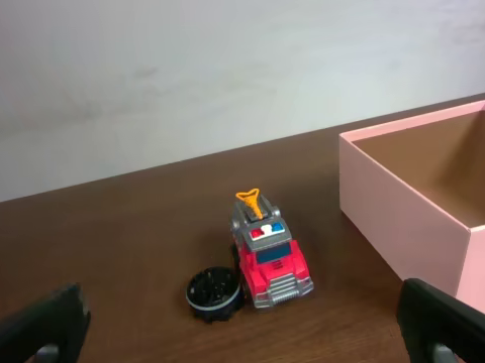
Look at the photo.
Query: I'm curious how wide the black disc is.
1. 2.8 cm
2. 0.8 cm
3. 1.5 cm
4. 5.2 cm
Result: 4
Query: Distance of the black disc from the lens?
1. 16.9 cm
2. 54.5 cm
3. 97.9 cm
4. 30.3 cm
Result: 4
Query: Please tell me the depth of the red toy truck as seen from the camera.
1. 17.0 cm
2. 10.1 cm
3. 28.6 cm
4. 6.0 cm
Result: 3
Query: Tell me how far it is between the red toy truck near (267, 257) and the black disc near (214, 292).
1. 6.2 cm
2. 1.5 cm
3. 3.9 cm
4. 2.4 cm
Result: 1
